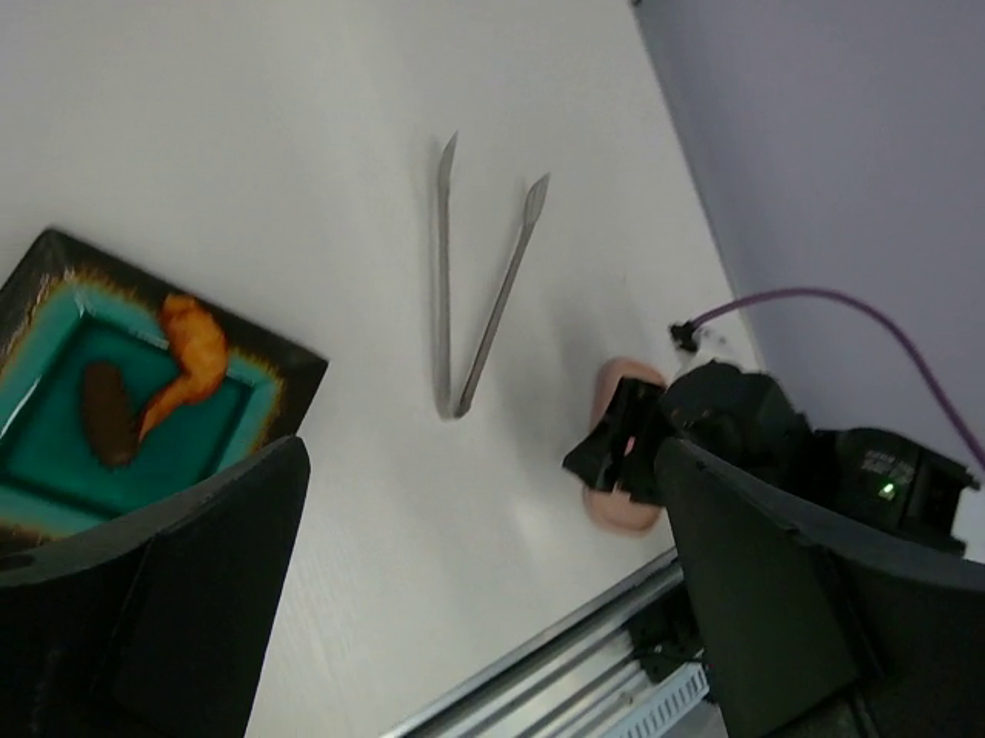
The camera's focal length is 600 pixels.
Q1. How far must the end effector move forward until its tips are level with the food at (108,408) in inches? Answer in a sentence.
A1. The forward distance from the fingertips along the gripper's pointing direction to the food at (108,408) is 6.0 inches.

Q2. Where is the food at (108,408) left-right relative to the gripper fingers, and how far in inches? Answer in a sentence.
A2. The side-to-side move that centers the gripper on the food at (108,408) is 9.9 inches to the left.

